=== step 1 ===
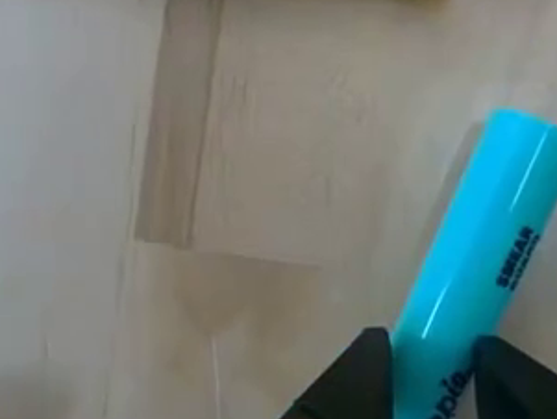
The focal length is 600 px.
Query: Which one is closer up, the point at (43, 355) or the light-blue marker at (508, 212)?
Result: The light-blue marker at (508, 212)
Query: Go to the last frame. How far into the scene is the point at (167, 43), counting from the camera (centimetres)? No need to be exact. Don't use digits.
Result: Eleven centimetres
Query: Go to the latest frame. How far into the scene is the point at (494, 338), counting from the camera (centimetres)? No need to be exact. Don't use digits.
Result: Nine centimetres
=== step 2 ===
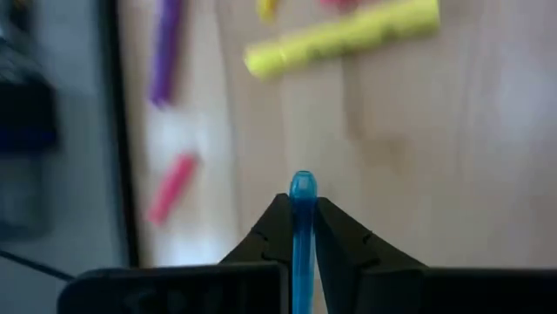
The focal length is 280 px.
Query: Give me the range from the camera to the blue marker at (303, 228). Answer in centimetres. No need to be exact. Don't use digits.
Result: Ten centimetres
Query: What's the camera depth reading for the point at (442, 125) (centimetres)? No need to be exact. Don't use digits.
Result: Fifteen centimetres
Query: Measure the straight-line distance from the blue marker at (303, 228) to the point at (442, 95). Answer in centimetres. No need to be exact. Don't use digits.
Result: Eleven centimetres
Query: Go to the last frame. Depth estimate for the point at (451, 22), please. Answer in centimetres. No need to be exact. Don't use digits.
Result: Fifteen centimetres
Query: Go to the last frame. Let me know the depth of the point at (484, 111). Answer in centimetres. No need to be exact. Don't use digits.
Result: Fourteen centimetres
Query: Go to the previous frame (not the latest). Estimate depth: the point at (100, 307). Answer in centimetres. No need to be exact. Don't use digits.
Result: Twelve centimetres
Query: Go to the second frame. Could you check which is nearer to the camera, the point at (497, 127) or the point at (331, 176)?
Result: The point at (497, 127)
